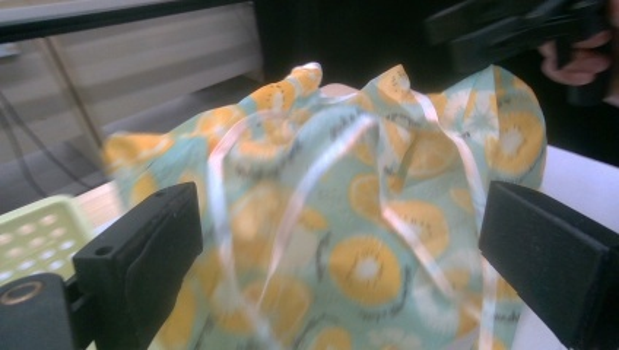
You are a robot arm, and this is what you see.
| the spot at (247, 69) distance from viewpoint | 1.78 m. |
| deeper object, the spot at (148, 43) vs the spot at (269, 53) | The spot at (269, 53). |
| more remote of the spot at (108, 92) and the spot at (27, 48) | The spot at (108, 92). |
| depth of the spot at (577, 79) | 0.24 m. |
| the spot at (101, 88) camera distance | 1.25 m. |
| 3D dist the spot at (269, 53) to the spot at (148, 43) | 0.61 m. |
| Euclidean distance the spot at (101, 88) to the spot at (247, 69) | 0.76 m. |
